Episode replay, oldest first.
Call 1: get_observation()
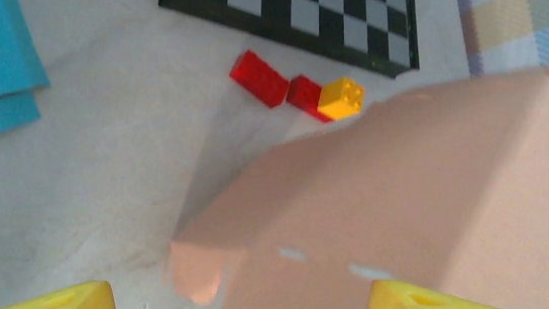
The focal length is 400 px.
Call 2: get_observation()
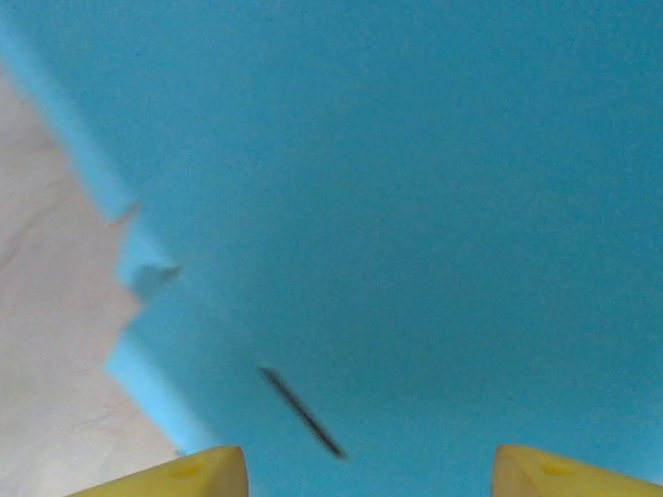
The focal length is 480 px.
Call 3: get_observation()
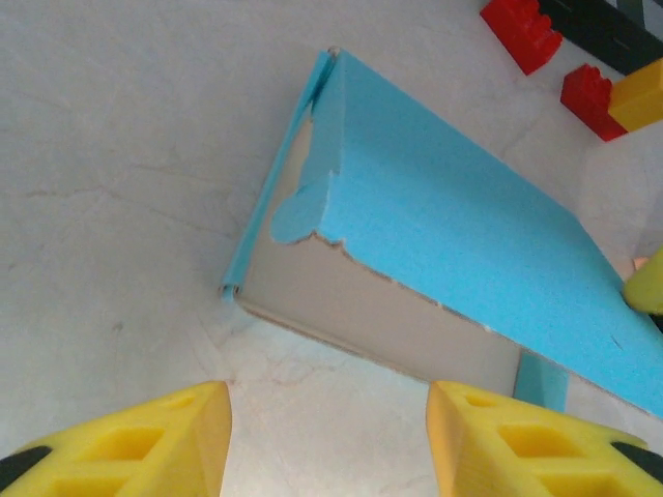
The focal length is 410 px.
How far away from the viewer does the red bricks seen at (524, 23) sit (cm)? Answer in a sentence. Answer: The camera is separated from the red bricks seen at (524, 23) by 30.7 cm.
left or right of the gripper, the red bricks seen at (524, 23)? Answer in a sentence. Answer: For alignment with the red bricks seen at (524, 23), the direction of travel is right.
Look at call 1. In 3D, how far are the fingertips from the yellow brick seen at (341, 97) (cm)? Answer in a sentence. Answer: The yellow brick seen at (341, 97) is located 36.9 cm from the end effector's fingertips.
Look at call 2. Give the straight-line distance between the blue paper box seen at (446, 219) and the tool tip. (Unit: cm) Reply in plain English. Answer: Straight-line range from the fingertips to the blue paper box seen at (446, 219): 9.8 cm.
